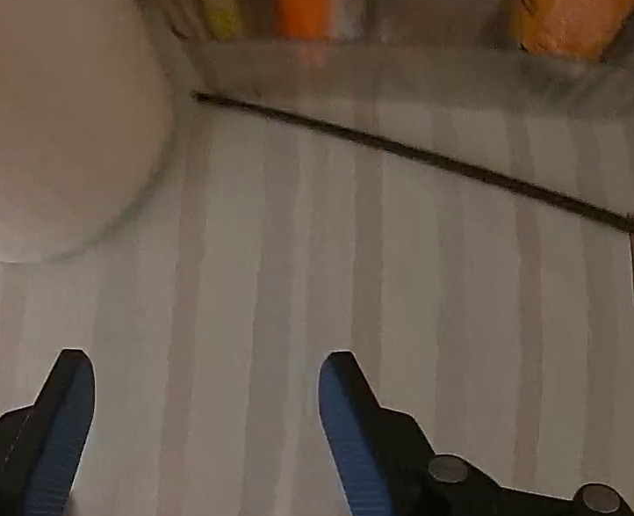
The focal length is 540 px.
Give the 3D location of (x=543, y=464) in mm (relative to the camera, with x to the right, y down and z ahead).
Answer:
(102, 88, 210)

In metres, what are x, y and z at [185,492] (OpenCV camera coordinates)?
(-0.051, 0.100, 0.210)

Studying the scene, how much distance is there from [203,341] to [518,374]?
135mm

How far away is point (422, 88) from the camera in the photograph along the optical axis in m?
0.250

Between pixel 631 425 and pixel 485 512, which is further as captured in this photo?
pixel 631 425

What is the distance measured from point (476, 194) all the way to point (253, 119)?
108 mm

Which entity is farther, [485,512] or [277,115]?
[277,115]

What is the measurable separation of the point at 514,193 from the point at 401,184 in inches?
2.13

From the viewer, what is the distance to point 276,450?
214mm

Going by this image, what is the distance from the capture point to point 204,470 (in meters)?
0.212

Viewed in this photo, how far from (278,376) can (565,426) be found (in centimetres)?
12.9

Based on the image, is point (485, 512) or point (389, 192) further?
point (389, 192)

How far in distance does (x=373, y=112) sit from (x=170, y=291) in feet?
0.408

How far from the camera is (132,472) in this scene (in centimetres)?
21.2

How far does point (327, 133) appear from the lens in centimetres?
24.4

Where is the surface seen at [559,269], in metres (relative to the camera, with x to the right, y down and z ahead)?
(0.110, 0.006, 0.227)

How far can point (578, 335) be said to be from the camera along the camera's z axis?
8.69 inches

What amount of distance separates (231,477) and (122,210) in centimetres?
12.9

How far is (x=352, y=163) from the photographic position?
0.239 m

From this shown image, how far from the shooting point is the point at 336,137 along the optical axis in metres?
0.243

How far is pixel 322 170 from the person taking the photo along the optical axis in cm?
23.8
